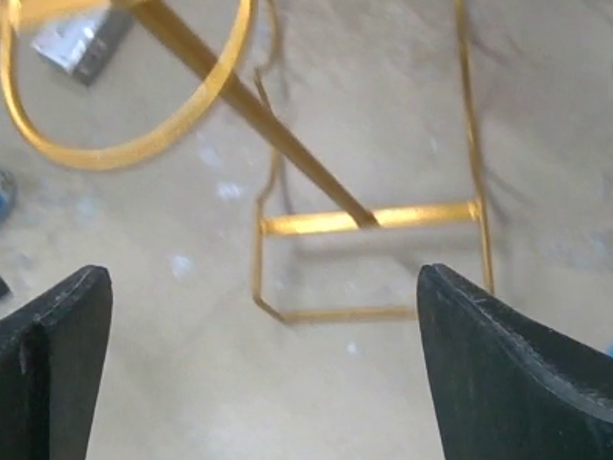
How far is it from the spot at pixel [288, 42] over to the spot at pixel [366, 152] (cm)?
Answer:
12 cm
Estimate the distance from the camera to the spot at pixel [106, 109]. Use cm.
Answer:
59 cm
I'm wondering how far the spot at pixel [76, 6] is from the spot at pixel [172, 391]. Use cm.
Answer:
37 cm
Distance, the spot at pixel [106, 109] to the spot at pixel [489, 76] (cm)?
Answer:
32 cm
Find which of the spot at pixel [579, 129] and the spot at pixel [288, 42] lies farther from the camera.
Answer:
The spot at pixel [288, 42]
